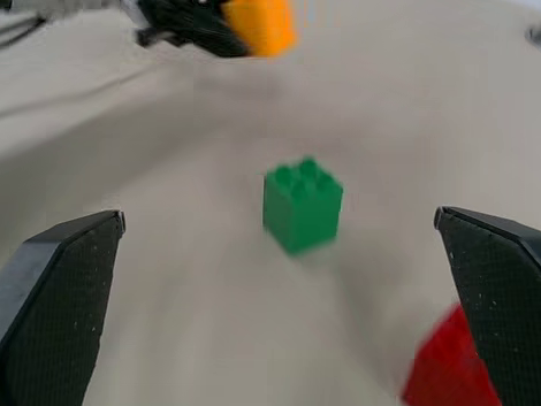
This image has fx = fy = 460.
[request] Give me the depth of the spot at (135, 106). (Unit: cm) Round it.
[reply] The camera sees the spot at (135, 106) at a depth of 39 cm.
[request] How far does the camera sit from the spot at (100, 263) (cm)? Round it.
[reply] Relative to the camera, the spot at (100, 263) sits at a depth of 9 cm.
[request] How far is the spot at (328, 387) from me, looking through this camera (cm)? Round it.
[reply] The distance from the camera to the spot at (328, 387) is 19 cm.
[request] Given the spot at (69, 147) and the spot at (492, 361), return the one closer to the camera.
[reply] Looking at the spot at (69, 147) and the spot at (492, 361), what sits nearer the lens is the spot at (492, 361).
[request] What depth does the camera see the spot at (534, 401) at (cm)? Round it.
[reply] As far as I can tell, the spot at (534, 401) is 7 cm from the camera.
[request] Please tell me the depth of the spot at (444, 222) as seen from the camera. (Unit: cm) Round it.
[reply] As far as I can tell, the spot at (444, 222) is 10 cm from the camera.
[request] Compute the norm of the vector from the spot at (135, 106) to the spot at (69, 147). (Unit: cm) Round it.
[reply] The 3D distance between the spot at (135, 106) and the spot at (69, 147) comes to 8 cm.
